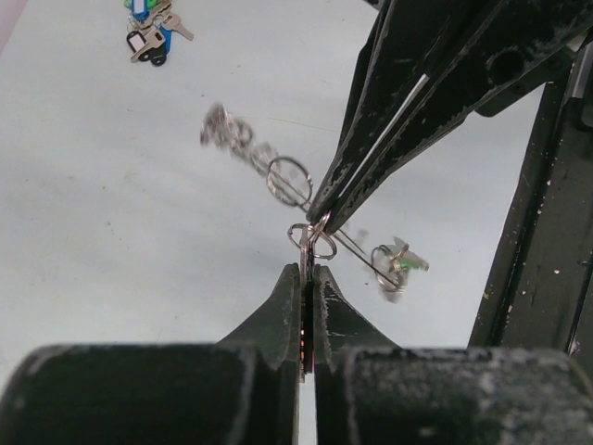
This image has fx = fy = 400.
**Say how far the spot at pixel (x=79, y=205) is from the spot at pixel (x=132, y=391). In centimeters, please.**
The distance is about 53.9 cm.

**Say how far the spot at pixel (x=561, y=58) is from the spot at pixel (x=309, y=158). In centimeters, please.**
The distance is about 34.6 cm.

**Say how far the spot at pixel (x=386, y=240) is from the spot at pixel (x=169, y=51). In centimeters, please.**
The distance is about 37.0 cm.

**Is the spot at pixel (x=169, y=51) at less than 70 cm from the camera? Return a boolean.**
true

**In this picture, how far from the camera is the spot at pixel (x=150, y=267)? In centimeters, please.**
I'd say 46.9 cm.

**Out of the spot at pixel (x=79, y=205) and the spot at pixel (x=561, y=58), which one is the farther away?**
That would be the spot at pixel (x=79, y=205).

**How far from the camera would you say the spot at pixel (x=386, y=240) is? In centimeters, please.**
Estimated at 42.0 cm.

